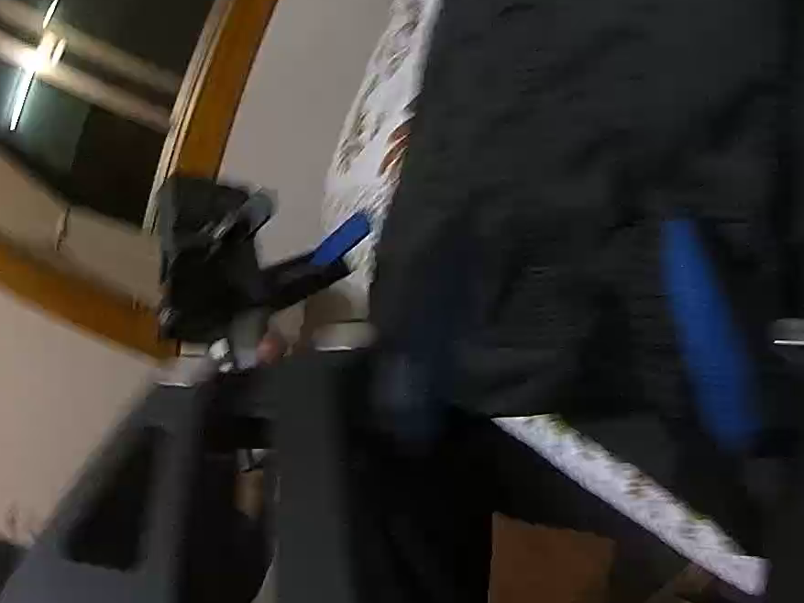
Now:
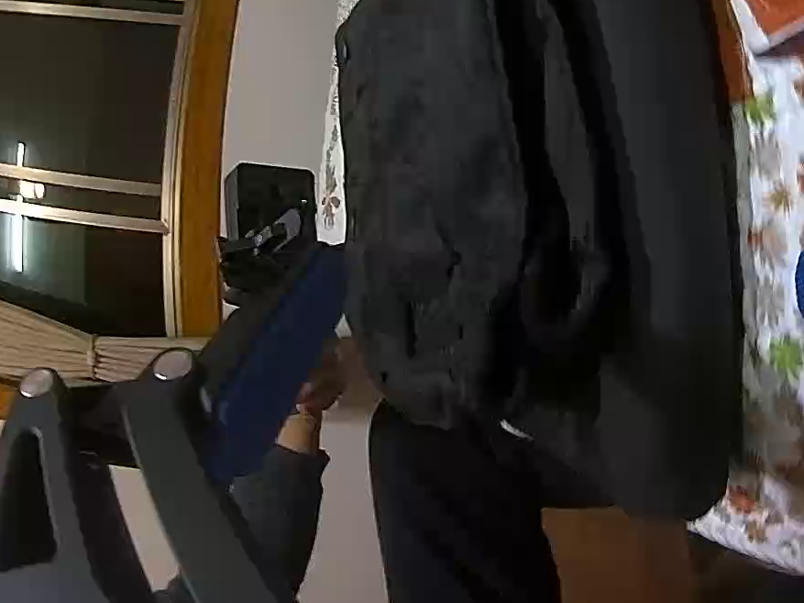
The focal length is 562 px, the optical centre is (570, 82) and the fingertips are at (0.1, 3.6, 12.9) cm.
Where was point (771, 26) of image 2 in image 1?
out of view
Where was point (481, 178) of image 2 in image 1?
[720, 132]
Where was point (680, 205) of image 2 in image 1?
out of view
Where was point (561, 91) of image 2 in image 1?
out of view
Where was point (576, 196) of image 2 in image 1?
out of view
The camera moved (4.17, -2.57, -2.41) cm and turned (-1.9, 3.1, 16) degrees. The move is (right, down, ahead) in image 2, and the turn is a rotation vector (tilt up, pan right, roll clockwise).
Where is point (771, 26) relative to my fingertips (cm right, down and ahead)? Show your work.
Match in image 1: out of view, so can't triangulate
Depth by eye: about 13.5 cm
Right of the camera: about 5.1 cm
Down from the camera: about -1.4 cm
Offset = (right, down, depth) - fingertips = (5.1, -1.4, 13.5) - (0.1, 3.6, 12.9) = (5.0, -5.0, 0.6) cm
If I closed now, would that point be between the fingertips? no
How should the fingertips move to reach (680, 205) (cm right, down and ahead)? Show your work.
Match in image 1: out of view, so can't triangulate
Depth by eye: about 13.4 cm
Right of the camera = (x - centre x) * depth / focal length = (680 - 570) * 13.4 / 562 = 2.6 cm
Down from the camera = (y - centre y) * depth / focal length = (205 - 82) * 13.4 / 562 = 2.9 cm
Offset = (right, down, depth) - fingertips = (2.6, 2.9, 13.4) - (0.1, 3.6, 12.9) = (2.5, -0.7, 0.5) cm
If I closed now, would that point be between the fingertips? maybe
